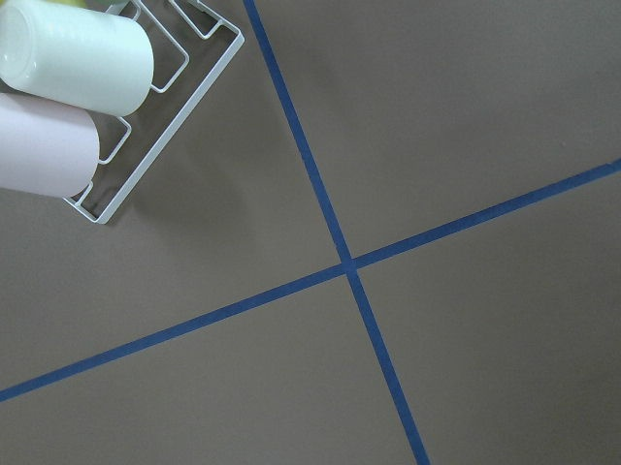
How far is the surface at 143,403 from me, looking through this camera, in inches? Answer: Approximately 16.0 inches.
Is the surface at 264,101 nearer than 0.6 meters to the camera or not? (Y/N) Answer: Y
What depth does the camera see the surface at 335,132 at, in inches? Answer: That's 16.1 inches.
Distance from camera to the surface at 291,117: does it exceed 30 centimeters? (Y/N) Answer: Y
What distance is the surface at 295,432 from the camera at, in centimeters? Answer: The camera is 38.8 centimeters from the surface at 295,432.
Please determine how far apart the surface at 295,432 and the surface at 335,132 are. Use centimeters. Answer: About 26.7 centimeters.
